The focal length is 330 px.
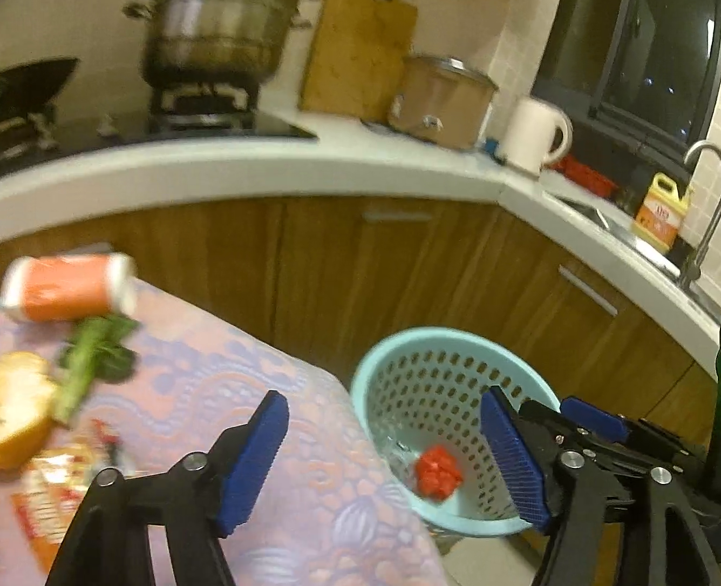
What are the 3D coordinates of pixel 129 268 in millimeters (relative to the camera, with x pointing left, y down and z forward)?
(202, -24, 239)

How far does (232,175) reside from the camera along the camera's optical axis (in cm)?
34.1

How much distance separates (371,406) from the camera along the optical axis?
391 millimetres

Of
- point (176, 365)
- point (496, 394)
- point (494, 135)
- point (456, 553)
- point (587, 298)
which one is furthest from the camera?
point (494, 135)

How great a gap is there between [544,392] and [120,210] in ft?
1.829

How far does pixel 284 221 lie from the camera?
431mm

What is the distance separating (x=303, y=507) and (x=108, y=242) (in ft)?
1.137

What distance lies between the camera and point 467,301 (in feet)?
2.504

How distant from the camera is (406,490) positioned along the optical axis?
0.231m

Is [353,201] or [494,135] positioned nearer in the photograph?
[353,201]

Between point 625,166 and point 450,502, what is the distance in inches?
45.28

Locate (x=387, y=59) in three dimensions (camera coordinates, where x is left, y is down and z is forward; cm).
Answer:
(-6.8, -73.4, 85.3)

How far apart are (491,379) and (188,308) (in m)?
0.391

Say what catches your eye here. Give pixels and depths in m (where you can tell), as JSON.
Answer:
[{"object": "light blue perforated trash basket", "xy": [429, 363], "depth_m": 0.438}, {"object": "steel pot", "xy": [218, 28]}, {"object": "green vegetable", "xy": [92, 357]}, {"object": "cloth-covered table", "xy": [299, 438], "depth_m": 0.205}, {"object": "red scrap", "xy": [438, 473], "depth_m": 0.460}, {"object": "white counter", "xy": [278, 174], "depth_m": 0.372}]

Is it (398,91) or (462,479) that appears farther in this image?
(398,91)

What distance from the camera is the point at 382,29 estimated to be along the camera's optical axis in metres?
0.777

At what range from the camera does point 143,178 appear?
28.0cm

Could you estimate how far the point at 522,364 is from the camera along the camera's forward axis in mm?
400
